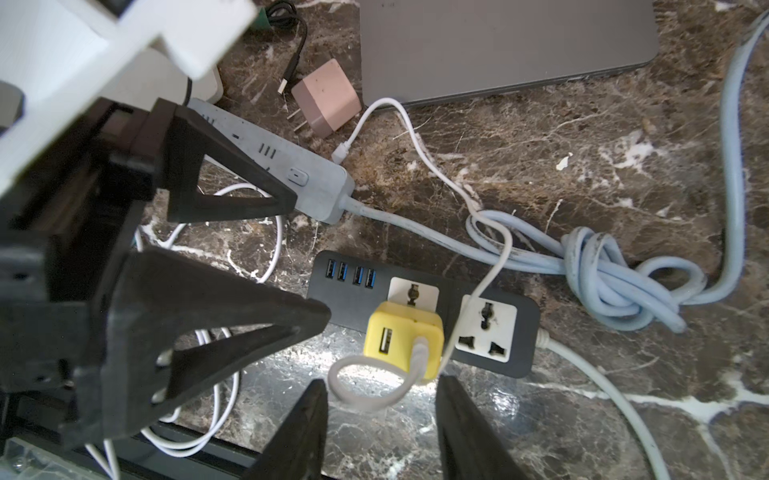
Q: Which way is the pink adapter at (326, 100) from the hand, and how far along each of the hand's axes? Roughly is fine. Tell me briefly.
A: Roughly 48 millimetres left, 84 millimetres up and 179 millimetres forward.
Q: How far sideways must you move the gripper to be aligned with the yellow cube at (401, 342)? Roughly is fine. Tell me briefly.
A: Best guess: 9 millimetres right.
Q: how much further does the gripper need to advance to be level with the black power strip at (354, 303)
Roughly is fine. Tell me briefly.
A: Estimated 91 millimetres.
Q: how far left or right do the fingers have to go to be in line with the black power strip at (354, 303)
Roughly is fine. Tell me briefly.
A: Should be 22 millimetres left.
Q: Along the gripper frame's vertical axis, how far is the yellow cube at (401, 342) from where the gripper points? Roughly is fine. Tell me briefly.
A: Go 23 millimetres down.
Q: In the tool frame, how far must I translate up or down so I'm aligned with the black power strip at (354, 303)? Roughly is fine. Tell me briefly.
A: Move the gripper 38 millimetres down.
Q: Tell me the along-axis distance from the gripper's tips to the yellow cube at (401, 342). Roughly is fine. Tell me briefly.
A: Approx. 43 millimetres.
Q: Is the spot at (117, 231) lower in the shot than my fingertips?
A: No.
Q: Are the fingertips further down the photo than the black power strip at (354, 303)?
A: Yes.
